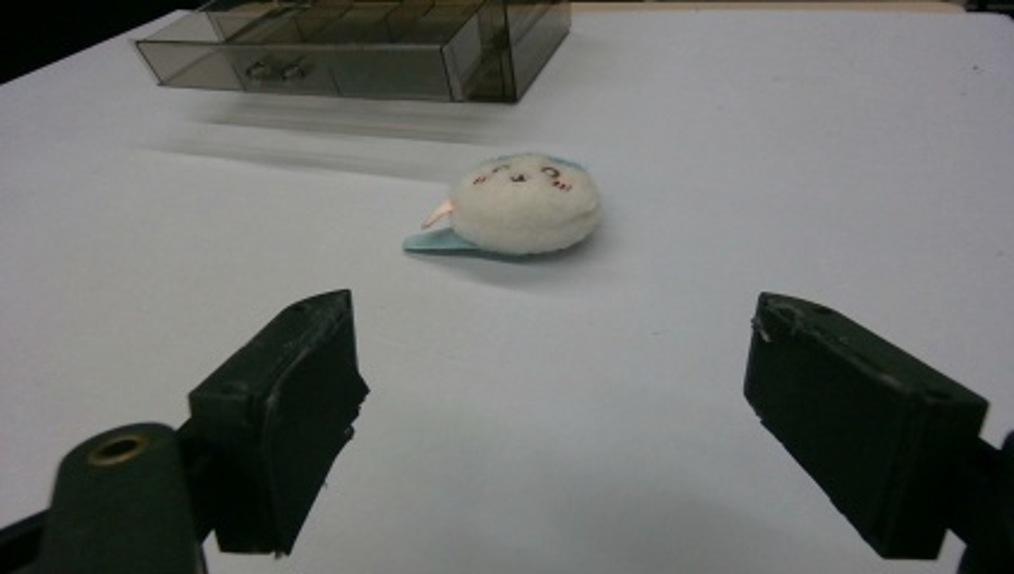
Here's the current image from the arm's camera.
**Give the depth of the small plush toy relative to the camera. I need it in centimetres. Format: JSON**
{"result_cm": 20}

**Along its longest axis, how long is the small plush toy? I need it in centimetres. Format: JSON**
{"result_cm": 7}

